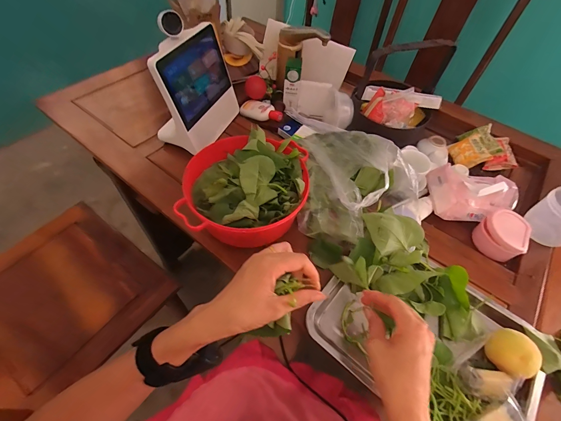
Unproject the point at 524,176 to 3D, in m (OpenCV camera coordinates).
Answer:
(0.620, -0.086, 0.720)

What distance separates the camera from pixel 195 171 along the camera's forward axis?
511 mm

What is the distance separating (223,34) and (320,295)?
0.76 meters

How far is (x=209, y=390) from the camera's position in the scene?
528 millimetres

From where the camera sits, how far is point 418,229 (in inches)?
19.57

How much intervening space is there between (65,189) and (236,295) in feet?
4.89

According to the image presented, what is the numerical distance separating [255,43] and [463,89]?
928mm

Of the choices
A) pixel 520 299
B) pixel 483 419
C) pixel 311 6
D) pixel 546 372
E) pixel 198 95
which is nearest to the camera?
pixel 483 419

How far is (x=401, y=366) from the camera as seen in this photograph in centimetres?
29.5

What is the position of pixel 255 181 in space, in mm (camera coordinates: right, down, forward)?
(-41, -47, 470)

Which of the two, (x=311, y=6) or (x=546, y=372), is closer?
(x=546, y=372)

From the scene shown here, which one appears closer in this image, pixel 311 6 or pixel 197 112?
pixel 197 112

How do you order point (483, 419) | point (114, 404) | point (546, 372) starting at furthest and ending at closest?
point (546, 372), point (483, 419), point (114, 404)

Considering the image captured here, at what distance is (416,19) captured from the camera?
1130 mm

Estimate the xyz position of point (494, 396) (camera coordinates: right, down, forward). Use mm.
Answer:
(288, 249, 380)

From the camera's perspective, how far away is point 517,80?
4.350ft

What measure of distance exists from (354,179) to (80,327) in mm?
720

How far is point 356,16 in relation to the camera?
1370 millimetres

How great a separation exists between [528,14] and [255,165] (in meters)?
1.48

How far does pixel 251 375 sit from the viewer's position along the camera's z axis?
0.56 m

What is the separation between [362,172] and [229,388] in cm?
49.6

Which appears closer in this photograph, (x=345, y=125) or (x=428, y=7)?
(x=345, y=125)

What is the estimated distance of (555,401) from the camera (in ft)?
1.29
